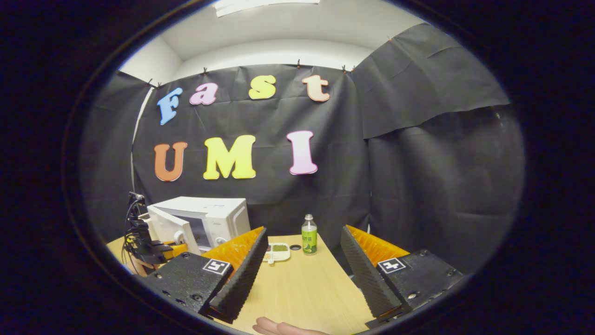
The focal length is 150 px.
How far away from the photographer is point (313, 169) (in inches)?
36.72

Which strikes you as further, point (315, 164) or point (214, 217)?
point (315, 164)

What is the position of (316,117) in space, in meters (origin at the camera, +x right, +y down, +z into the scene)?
(0.124, -0.404, 0.954)

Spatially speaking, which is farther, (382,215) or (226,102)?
(226,102)

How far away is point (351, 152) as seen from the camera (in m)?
0.946

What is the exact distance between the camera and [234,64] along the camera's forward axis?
2.849 ft

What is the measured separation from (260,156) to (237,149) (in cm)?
16.7

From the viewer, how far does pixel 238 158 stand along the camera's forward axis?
90.1cm

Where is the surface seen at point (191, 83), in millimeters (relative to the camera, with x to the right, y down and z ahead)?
(-898, -827, 793)

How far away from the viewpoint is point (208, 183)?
851mm

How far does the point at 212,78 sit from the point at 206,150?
27.47 inches

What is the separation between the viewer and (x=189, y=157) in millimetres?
810

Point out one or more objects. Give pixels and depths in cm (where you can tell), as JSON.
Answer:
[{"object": "microwave oven", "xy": [218, 218], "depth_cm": 43.2}, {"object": "wooden table", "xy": [297, 288]}]

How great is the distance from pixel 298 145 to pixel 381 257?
2.945 ft

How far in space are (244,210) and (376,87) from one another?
1.172m

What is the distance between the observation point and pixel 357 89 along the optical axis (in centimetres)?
95.1

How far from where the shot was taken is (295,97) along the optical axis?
94.7 cm

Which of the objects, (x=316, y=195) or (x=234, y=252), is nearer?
(x=234, y=252)
